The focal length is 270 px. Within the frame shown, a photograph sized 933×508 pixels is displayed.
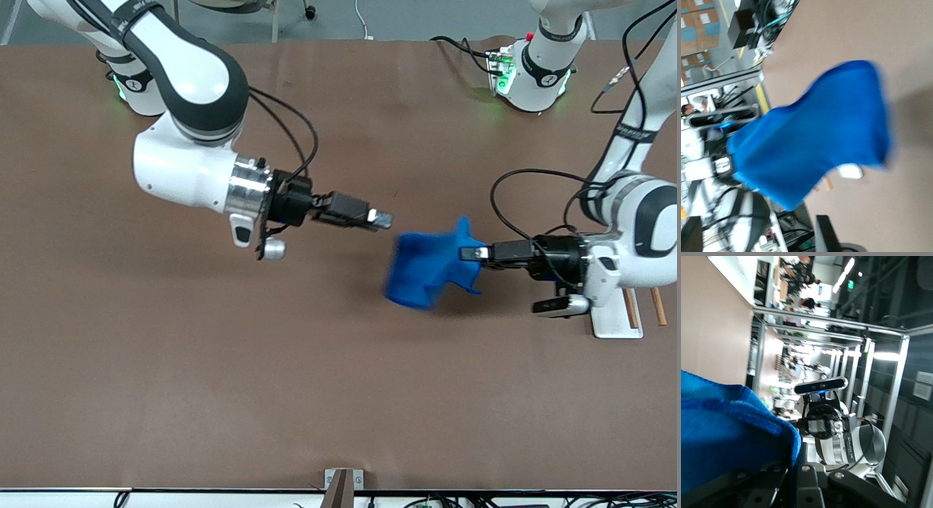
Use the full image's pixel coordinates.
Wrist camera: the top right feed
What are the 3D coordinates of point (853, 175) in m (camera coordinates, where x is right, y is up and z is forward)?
(0.135, -0.145, 0.798)

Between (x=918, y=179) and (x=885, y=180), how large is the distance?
0.372 ft

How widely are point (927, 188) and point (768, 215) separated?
12.81 inches

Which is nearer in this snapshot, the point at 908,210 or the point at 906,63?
the point at 906,63

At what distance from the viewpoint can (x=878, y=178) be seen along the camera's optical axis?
0.71m

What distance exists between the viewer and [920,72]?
19.78 inches

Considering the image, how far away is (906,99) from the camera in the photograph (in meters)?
0.55

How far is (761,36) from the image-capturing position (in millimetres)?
1077

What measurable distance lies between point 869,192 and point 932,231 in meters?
0.21

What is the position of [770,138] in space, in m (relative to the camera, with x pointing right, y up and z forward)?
(-0.041, -0.014, 0.292)

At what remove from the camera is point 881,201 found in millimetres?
726

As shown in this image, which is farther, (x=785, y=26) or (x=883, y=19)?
(x=785, y=26)

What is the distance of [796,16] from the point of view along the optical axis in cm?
84.7

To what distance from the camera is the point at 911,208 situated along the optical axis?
2.068 feet

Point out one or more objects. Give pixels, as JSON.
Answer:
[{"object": "towel", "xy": [815, 135]}]

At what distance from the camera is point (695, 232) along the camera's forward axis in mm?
137

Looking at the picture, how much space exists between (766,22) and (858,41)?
49.6 cm

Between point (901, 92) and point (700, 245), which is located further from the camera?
point (901, 92)
